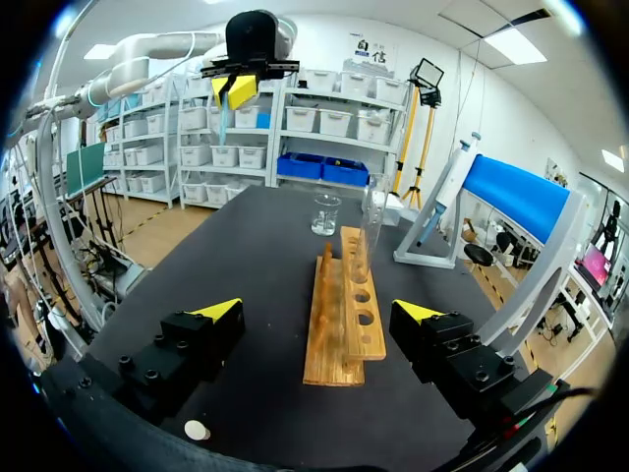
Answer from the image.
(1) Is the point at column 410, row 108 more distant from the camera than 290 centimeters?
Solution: No
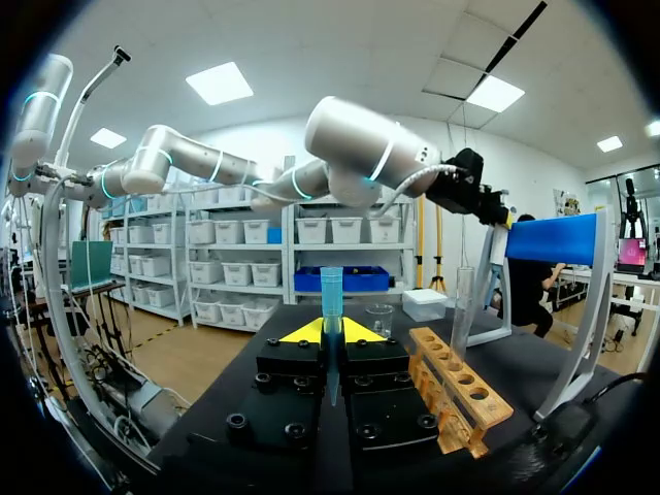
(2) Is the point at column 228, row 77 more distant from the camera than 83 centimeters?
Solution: Yes
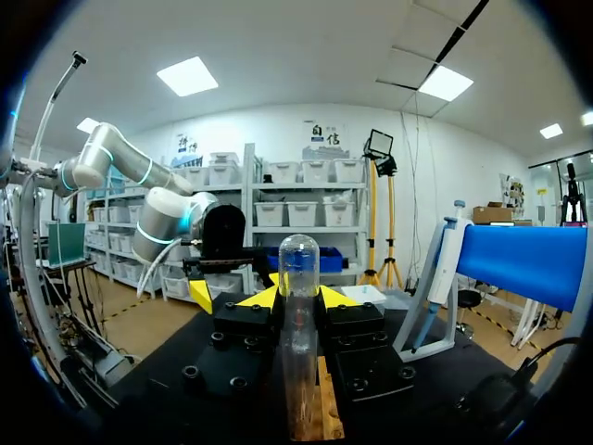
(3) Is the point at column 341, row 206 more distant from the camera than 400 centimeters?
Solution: No
